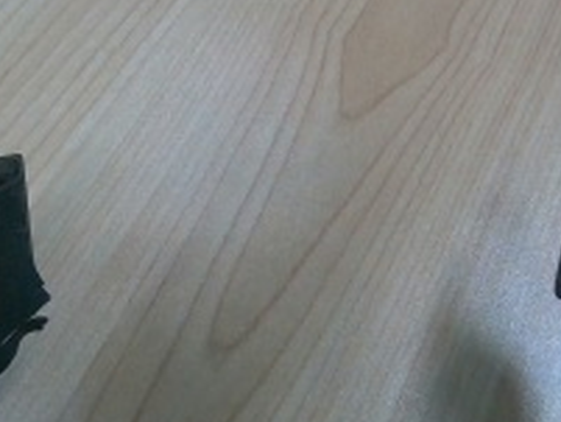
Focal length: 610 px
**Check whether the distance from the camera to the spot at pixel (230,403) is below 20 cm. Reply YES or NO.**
YES.

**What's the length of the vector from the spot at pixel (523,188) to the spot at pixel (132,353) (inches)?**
The distance is about 3.4 in.

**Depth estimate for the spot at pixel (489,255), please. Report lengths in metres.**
0.123 m, roughly.

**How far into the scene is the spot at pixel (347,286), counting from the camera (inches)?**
Roughly 4.7 in from the viewpoint.

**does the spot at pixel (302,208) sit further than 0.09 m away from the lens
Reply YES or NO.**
YES.

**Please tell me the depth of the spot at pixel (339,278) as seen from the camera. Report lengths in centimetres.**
12.0 cm, roughly.

